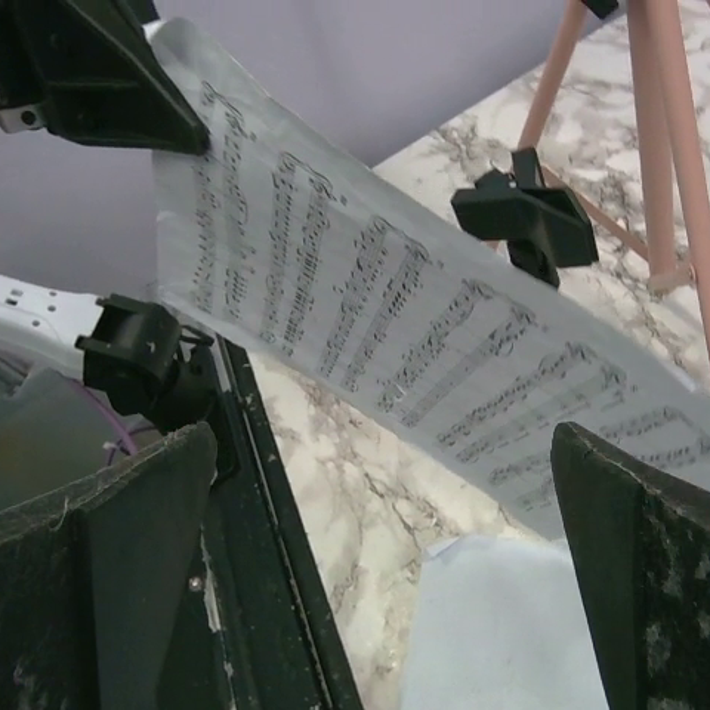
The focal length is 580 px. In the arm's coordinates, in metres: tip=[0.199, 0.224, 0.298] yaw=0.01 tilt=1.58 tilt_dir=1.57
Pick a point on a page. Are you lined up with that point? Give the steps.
Page: pixel (295, 252)
Going straight down, the gripper lands at: (553, 675)
Error right in the image: about -0.046 m
Error up in the image: about 0.111 m
Image right, in the arm's axes = (cos(yaw), sin(yaw)) = (cos(0.01), sin(0.01)) = (1.000, 0.010)
Image up, in the arm's axes = (-sin(yaw), cos(yaw)) = (-0.010, 1.000)
Move = error right * image right + error up * image up = -0.046 * (1.000, 0.010) + 0.111 * (-0.010, 1.000) = (-0.047, 0.111) m
New position = tip + move = (0.199, 0.224) + (-0.047, 0.111) = (0.152, 0.335) m
Distance to move = sqrt((-0.047)^2 + 0.111^2) = 0.121 m
Lined up (within 0.02 m)? 0.121 >= 0.02, so no
